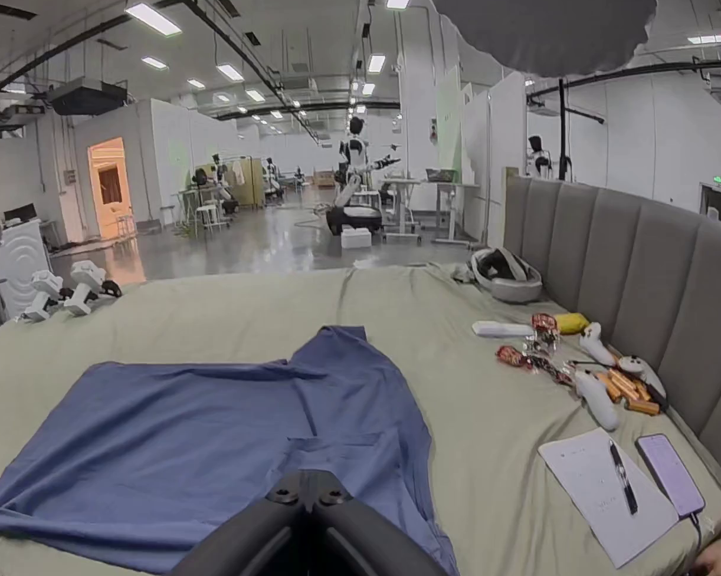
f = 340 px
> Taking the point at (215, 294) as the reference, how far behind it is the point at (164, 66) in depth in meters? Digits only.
4.54
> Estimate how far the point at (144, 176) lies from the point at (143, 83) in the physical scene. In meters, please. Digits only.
2.32
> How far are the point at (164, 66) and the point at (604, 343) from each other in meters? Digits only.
8.42
